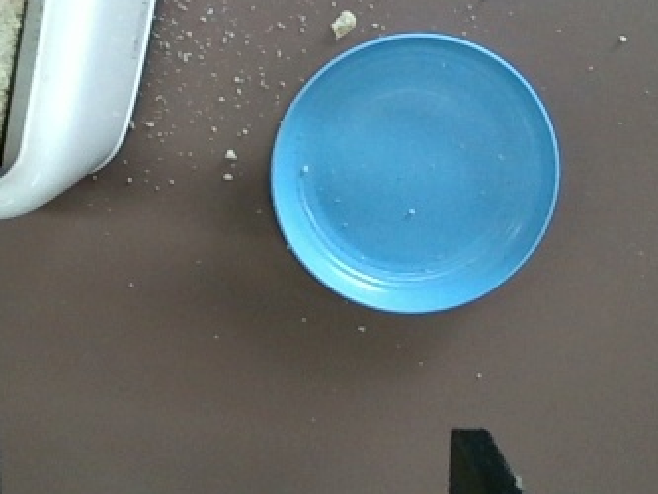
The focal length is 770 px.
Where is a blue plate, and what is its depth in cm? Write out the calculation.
Pixel: (415, 153)
Endpoints: (271, 173), (558, 173)
Span in pixels = 558 - 271 = 287 px
Physical span ≈ 19.6 cm
Depth = focal length * physical span / span in pixels = 770 * 19.6 / 287 = 52.6 cm
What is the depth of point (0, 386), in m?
0.593
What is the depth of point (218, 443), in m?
0.596
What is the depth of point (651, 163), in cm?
54.0
